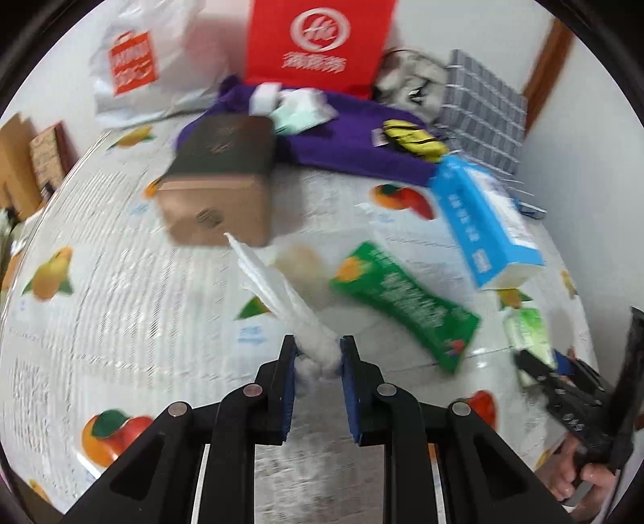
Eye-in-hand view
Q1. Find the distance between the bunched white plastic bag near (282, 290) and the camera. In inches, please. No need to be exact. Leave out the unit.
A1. 5

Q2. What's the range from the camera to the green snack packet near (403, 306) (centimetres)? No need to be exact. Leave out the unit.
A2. 18

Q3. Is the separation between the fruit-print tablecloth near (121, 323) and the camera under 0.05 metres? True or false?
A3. false

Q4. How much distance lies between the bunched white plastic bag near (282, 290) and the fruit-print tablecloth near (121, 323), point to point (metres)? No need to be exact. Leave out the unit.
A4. 0.13

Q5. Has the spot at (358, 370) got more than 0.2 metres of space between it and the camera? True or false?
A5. false

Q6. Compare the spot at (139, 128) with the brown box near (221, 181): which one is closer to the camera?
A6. brown box near (221, 181)

